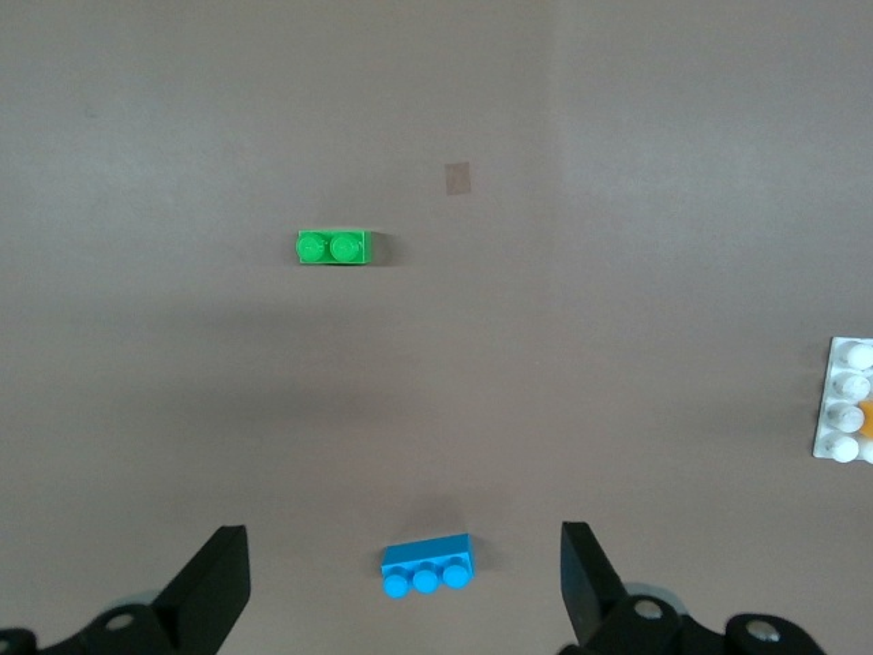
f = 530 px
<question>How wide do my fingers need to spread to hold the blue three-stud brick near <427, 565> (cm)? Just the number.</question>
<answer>5.3</answer>
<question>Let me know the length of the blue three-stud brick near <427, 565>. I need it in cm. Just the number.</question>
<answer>10.0</answer>
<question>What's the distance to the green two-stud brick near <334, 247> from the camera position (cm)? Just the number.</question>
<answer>48.8</answer>
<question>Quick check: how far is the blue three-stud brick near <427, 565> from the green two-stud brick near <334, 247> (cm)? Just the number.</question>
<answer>34.2</answer>
